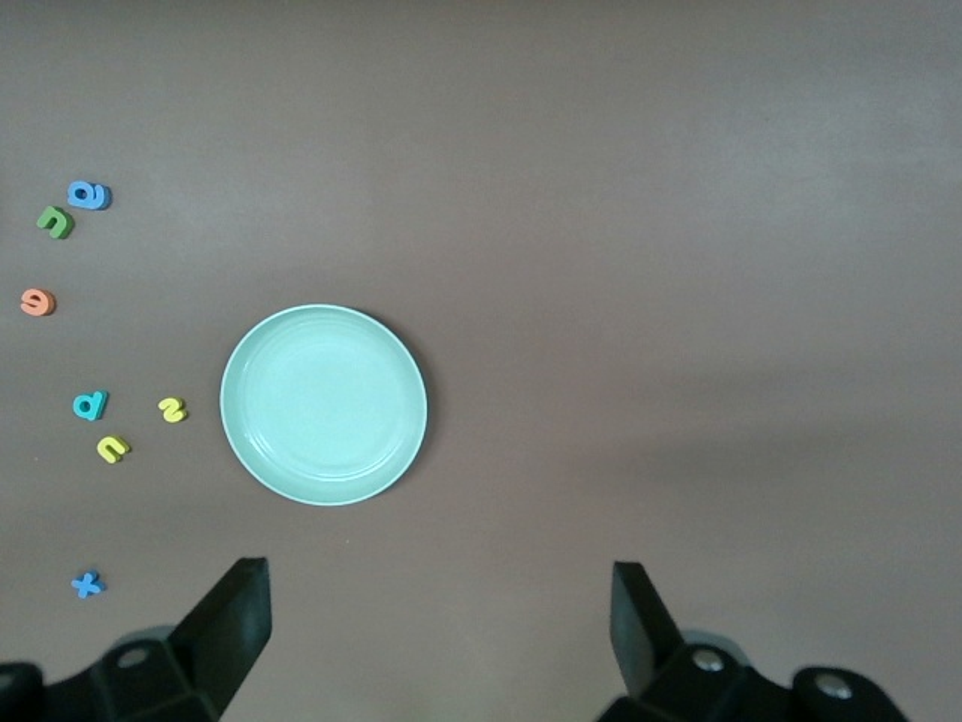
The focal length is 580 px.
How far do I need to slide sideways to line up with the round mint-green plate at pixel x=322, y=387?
Left 146 millimetres.
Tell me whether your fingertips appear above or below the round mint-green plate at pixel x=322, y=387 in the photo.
Below.
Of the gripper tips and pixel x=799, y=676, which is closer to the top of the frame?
The gripper tips.
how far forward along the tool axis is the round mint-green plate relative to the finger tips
415 millimetres.
